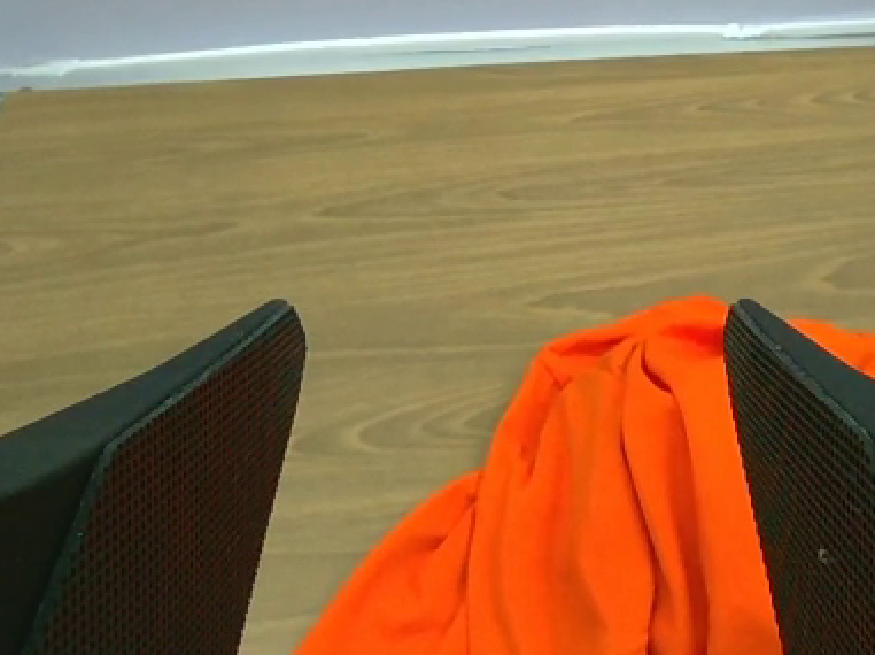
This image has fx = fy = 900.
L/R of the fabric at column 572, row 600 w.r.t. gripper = Right.
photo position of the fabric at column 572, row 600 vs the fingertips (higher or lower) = Lower.
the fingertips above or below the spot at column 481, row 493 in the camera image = Above.
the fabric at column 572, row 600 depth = 38.1cm.
